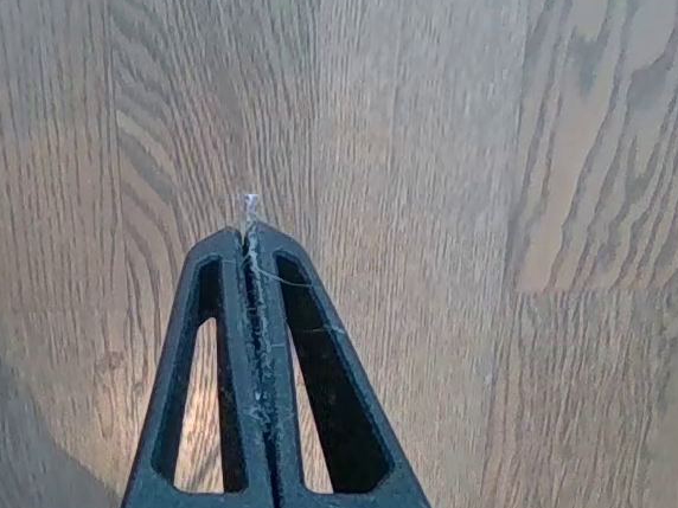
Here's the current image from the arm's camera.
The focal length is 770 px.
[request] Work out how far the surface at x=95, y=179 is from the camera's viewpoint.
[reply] ~46.8 cm.
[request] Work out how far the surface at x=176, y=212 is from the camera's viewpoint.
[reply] ~48.2 cm.
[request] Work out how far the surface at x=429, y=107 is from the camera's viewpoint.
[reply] ~49.2 cm.
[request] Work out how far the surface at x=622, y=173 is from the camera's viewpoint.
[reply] ~52.7 cm.
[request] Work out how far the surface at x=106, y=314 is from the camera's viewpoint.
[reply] ~49.3 cm.
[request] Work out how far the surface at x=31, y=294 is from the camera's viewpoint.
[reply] ~48.0 cm.
